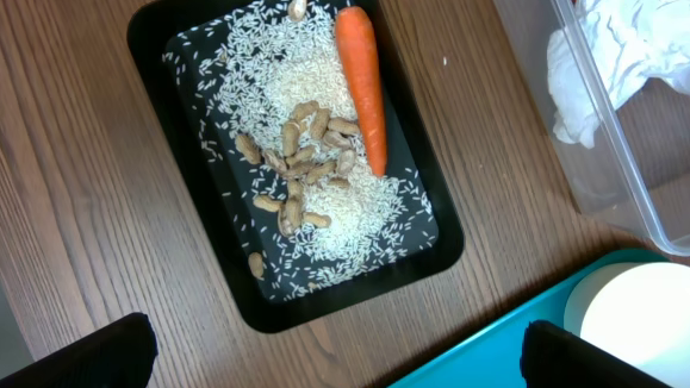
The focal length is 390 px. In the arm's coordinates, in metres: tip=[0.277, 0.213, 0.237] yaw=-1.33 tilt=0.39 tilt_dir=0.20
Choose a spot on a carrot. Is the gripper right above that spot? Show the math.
Carrot: at (355, 36)
Spot straight below the gripper: (333, 218)
Error right in the image ≈ 0.015 m
Error up in the image ≈ 0.145 m
Image right, in the arm's axes = (cos(yaw), sin(yaw)) = (cos(-1.33), sin(-1.33)) = (0.238, -0.971)
Image up, in the arm's axes = (-sin(yaw), cos(yaw)) = (0.971, 0.238)
Move = error right × image right + error up × image up = 0.015 × (0.238, -0.971) + 0.145 × (0.971, 0.238) = (0.144, 0.020) m
New position = tip + move = (0.277, 0.213) + (0.144, 0.020) = (0.421, 0.233) m
Length of the move = √(0.144² + 0.020²) = 0.145 m
Lined up (within 0.02 m)? 0.145 ≥ 0.02, so no
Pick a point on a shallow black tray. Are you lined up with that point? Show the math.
Shallow black tray: at (199, 2)
Spot straight below the gripper: (333, 218)
Error right in the image ≈ -0.111 m
Error up in the image ≈ 0.178 m
Image right, in the arm's axes = (cos(yaw), sin(yaw)) = (cos(-1.33), sin(-1.33)) = (0.238, -0.971)
Image up, in the arm's axes = (-sin(yaw), cos(yaw)) = (0.971, 0.238)
Move = error right × image right + error up × image up = -0.111 × (0.238, -0.971) + 0.178 × (0.971, 0.238) = (0.146, 0.150) m
New position = tip + move = (0.277, 0.213) + (0.146, 0.150) = (0.423, 0.363) m
Length of the move = √(0.146² + 0.150²) = 0.209 m
Lined up (within 0.02 m)? 0.209 ≥ 0.02, so no
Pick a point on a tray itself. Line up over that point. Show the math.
Tray itself: at (470, 380)
Spot straight below the gripper: (333, 218)
Error right in the image ≈ 0.126 m
Error up in the image ≈ -0.147 m
Image right, in the arm's axes = (cos(yaw), sin(yaw)) = (cos(-1.33), sin(-1.33)) = (0.238, -0.971)
Image up, in the arm's axes = (-sin(yaw), cos(yaw)) = (0.971, 0.238)
Move = error right × image right + error up × image up = 0.126 × (0.238, -0.971) + (-0.147) × (0.971, 0.238) = (-0.113, -0.157) m
New position = tip + move = (0.277, 0.213) + (-0.113, -0.157) = (0.164, 0.056) m
Length of the move = √((-0.113)² + (-0.157)²) = 0.193 m
Lined up before the move (within 0.02 m)? 0.193 ≥ 0.02, so no
